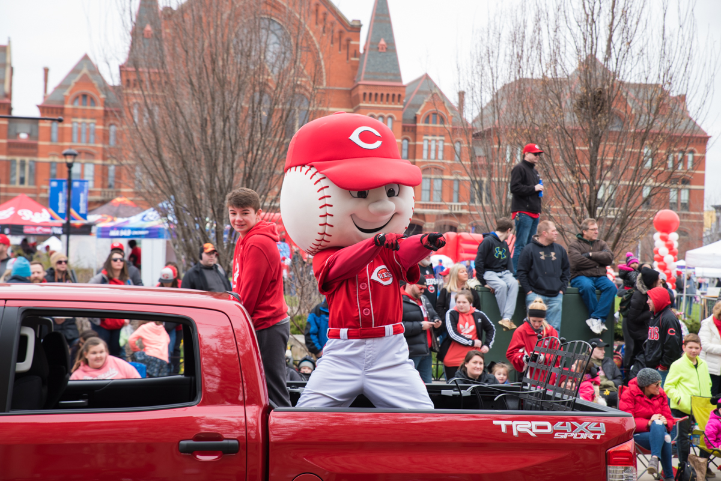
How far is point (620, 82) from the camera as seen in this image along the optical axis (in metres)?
12.0

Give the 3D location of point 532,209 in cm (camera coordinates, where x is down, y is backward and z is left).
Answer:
(-45, -877, -248)

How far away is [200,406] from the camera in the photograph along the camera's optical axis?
7.89ft

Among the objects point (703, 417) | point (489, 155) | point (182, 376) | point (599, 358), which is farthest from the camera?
point (489, 155)

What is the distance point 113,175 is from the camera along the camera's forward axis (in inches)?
1747

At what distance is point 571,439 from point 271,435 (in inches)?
48.2

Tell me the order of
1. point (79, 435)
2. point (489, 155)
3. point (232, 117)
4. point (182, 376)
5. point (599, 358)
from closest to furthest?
point (79, 435) → point (182, 376) → point (599, 358) → point (232, 117) → point (489, 155)

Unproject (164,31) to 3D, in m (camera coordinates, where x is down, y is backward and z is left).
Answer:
(-3.84, -11.15, 3.61)

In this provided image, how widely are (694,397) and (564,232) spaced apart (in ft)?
27.3

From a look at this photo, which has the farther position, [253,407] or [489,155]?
[489,155]

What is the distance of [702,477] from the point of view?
18.0 feet

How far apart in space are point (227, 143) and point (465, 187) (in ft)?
45.6

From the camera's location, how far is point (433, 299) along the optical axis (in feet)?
25.7

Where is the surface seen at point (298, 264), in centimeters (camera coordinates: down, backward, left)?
(46, -1155, 119)

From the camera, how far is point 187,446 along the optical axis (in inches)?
91.3

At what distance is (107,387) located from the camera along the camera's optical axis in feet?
10.8

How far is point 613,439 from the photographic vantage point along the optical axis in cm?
253

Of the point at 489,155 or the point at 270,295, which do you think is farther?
the point at 489,155

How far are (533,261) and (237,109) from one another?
5.84 meters

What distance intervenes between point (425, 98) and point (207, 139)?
36.3 meters

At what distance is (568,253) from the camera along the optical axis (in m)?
9.06

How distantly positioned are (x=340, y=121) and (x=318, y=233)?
2.28 feet

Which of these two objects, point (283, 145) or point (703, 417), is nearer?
point (703, 417)
